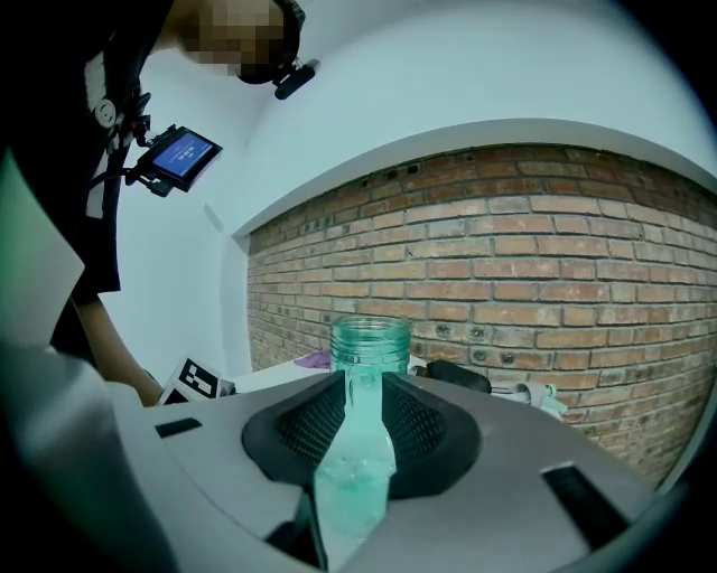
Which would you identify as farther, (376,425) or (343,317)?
(343,317)

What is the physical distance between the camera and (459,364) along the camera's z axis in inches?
16.30

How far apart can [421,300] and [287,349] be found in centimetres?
74.4

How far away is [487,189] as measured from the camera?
37.2cm

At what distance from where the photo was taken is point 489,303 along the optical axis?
381 mm

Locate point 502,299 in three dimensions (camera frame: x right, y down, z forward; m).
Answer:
(0.359, 0.024, 0.362)

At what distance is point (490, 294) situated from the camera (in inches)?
14.96

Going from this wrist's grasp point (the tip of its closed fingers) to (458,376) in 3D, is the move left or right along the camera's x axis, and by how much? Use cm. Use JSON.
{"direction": "right", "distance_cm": 22.6}

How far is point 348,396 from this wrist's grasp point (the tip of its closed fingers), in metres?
0.025

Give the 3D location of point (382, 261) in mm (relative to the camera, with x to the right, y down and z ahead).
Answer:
(67, -95, 551)

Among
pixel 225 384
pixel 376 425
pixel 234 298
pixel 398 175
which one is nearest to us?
pixel 376 425

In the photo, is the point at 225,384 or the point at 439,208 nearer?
the point at 225,384

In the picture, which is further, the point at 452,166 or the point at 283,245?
the point at 283,245

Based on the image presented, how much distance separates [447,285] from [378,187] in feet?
1.388

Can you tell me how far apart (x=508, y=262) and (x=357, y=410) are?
18.80 inches

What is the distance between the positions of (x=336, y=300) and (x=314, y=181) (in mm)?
465

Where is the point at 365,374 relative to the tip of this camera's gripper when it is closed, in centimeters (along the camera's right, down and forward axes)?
(0.9, 0.6, 0.4)

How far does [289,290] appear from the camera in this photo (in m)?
0.831

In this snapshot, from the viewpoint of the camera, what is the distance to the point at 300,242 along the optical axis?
31.07 inches

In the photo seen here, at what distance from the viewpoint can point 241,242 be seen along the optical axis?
1.122 m

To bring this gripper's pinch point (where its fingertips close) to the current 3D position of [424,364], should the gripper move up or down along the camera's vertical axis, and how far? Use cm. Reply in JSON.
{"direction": "down", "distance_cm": 15.4}

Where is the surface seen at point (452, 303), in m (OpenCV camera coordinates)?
(0.248, 0.038, 0.435)

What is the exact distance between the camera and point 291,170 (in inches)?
24.58

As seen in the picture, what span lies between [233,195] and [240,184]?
0.392ft

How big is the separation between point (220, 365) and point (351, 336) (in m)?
1.512

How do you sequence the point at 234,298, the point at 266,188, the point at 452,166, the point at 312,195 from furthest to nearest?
1. the point at 234,298
2. the point at 266,188
3. the point at 312,195
4. the point at 452,166

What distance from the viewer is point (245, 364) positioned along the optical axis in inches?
44.59
